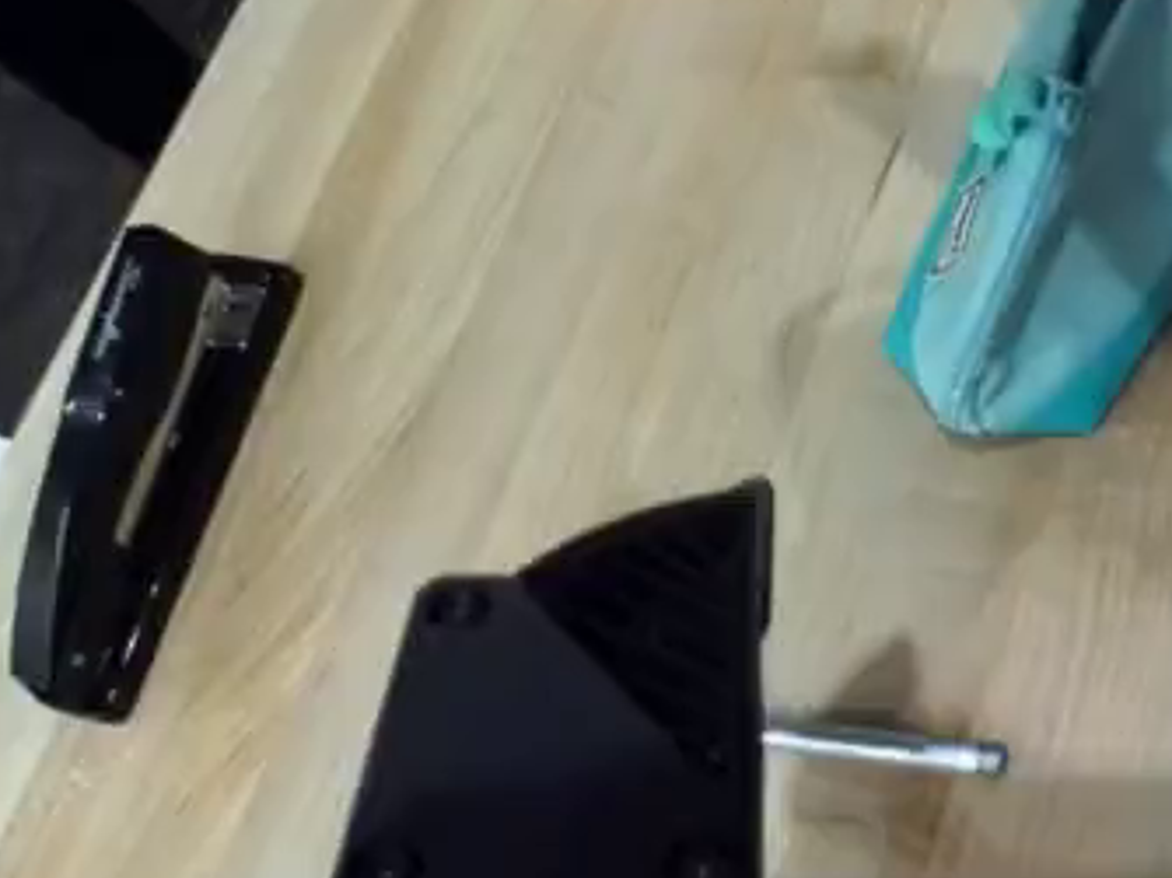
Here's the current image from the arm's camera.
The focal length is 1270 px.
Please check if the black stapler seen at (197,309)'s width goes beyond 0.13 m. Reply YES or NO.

NO

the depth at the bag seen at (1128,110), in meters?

About 0.351 m.

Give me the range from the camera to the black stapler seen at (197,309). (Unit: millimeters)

It's about 471 mm away.

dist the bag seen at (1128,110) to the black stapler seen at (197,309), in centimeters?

About 33.5 cm.

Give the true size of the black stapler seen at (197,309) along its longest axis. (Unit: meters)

My estimate is 0.169 m.

